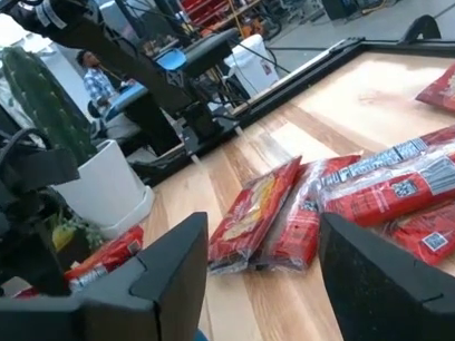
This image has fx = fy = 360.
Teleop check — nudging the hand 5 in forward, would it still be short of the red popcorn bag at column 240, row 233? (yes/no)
Yes.
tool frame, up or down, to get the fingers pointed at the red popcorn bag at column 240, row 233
Down.
